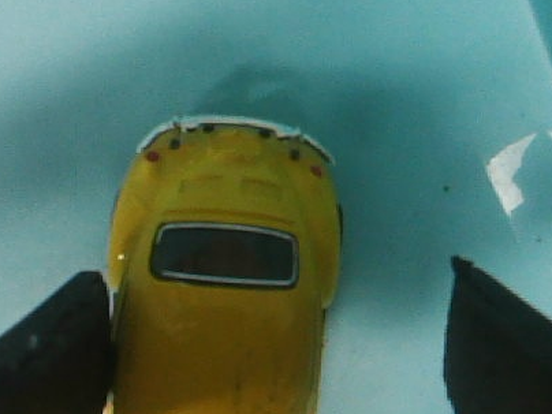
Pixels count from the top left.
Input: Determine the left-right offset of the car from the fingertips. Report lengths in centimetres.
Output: Left 0.9 centimetres.
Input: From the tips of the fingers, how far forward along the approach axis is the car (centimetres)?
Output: 0.7 centimetres.
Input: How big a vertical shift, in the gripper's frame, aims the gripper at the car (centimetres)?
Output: Up 1.6 centimetres.
